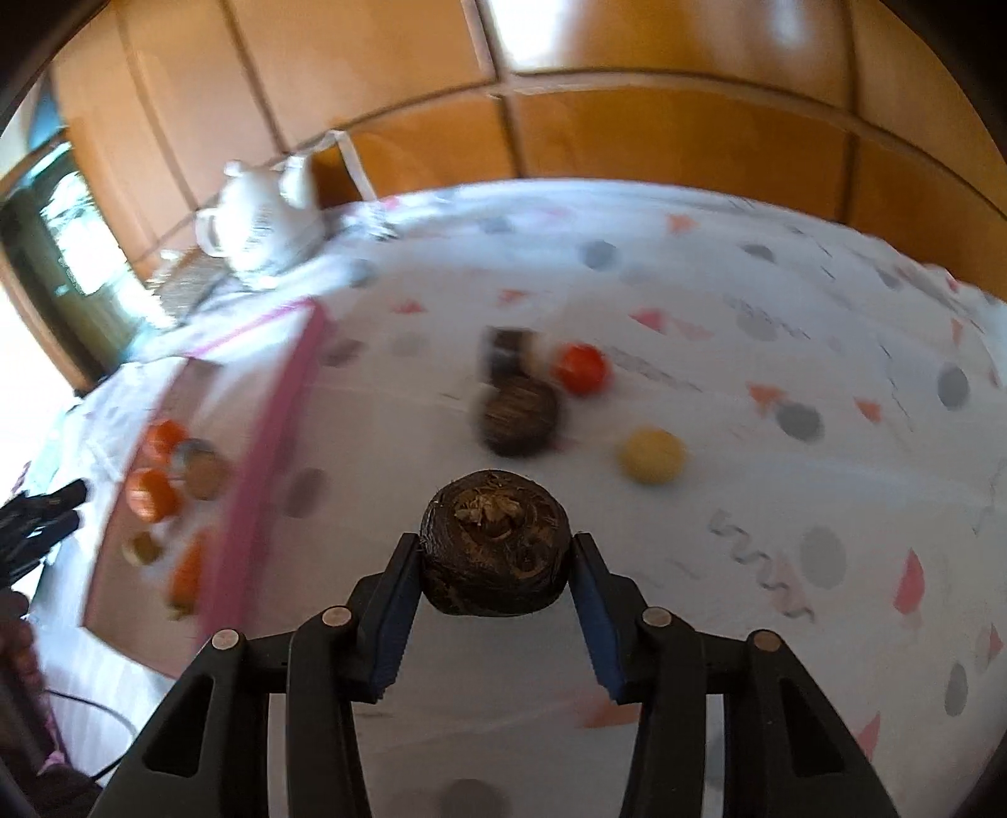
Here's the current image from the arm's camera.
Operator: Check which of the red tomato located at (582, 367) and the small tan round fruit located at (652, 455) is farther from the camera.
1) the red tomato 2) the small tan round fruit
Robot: 1
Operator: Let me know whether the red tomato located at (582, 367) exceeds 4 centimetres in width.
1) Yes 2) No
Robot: 2
